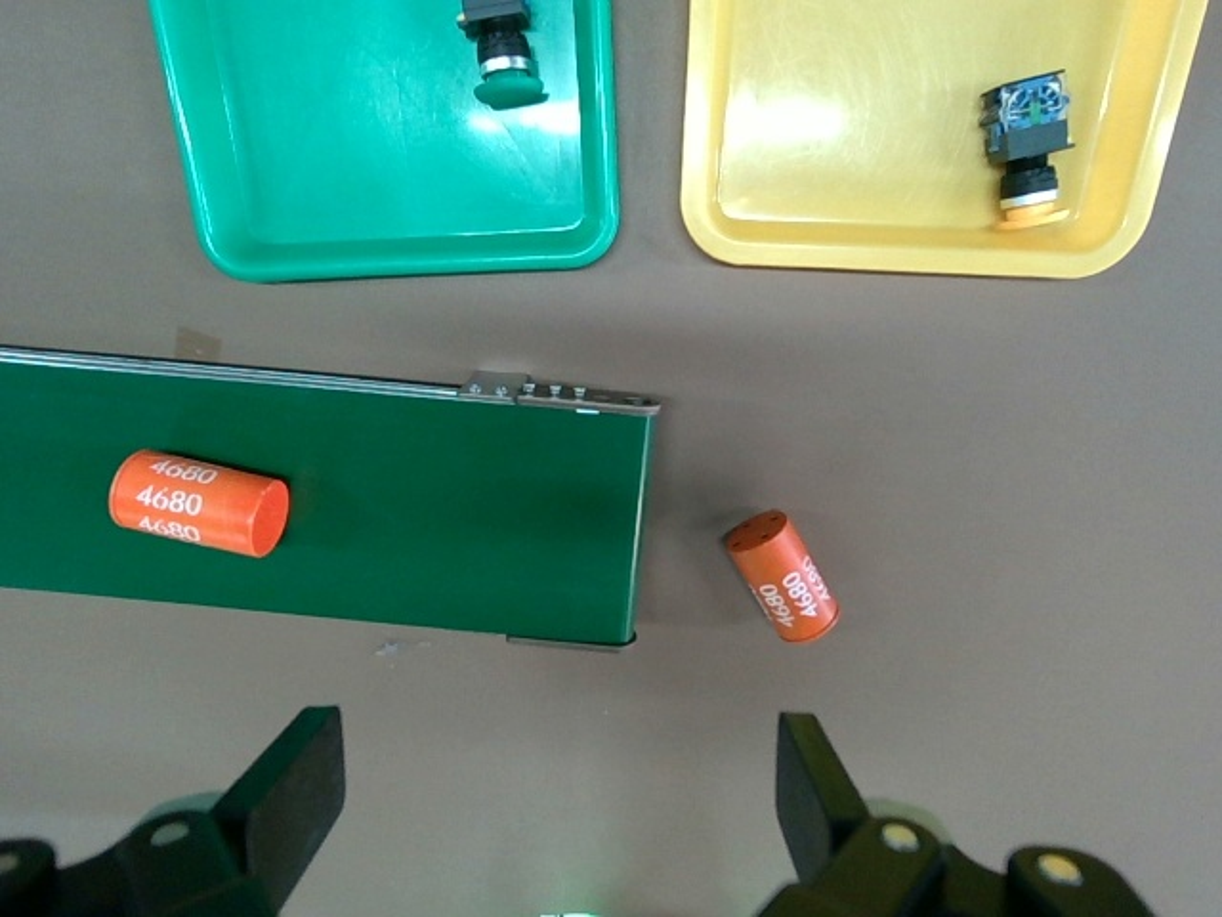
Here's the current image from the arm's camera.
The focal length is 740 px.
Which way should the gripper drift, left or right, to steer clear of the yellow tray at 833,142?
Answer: left
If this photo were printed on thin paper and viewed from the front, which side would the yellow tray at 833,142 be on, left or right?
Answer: right
